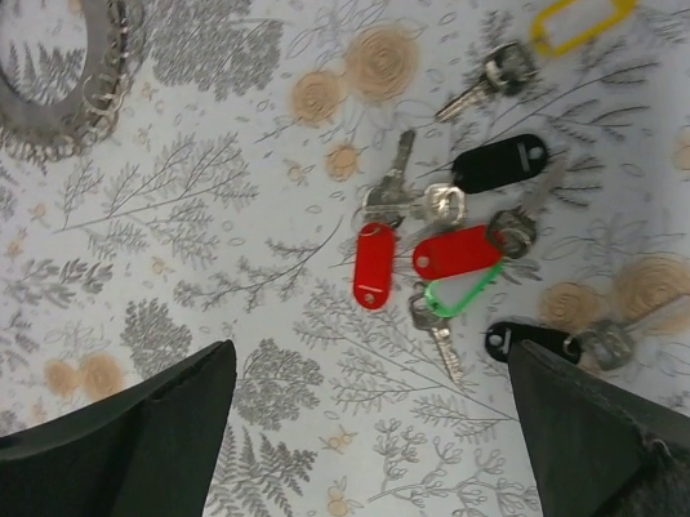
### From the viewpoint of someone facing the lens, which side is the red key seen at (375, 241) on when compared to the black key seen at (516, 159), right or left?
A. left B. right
B. right

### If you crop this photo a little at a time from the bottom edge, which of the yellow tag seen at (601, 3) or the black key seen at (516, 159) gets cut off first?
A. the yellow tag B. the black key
B. the black key

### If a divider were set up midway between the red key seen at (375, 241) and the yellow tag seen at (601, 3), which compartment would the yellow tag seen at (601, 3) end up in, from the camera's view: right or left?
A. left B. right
B. right

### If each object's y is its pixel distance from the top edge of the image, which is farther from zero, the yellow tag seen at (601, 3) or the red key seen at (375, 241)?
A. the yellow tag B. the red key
B. the red key

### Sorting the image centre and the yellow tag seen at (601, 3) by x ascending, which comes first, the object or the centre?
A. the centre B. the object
A. the centre

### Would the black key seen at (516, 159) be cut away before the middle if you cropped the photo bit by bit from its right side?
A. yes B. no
A. yes

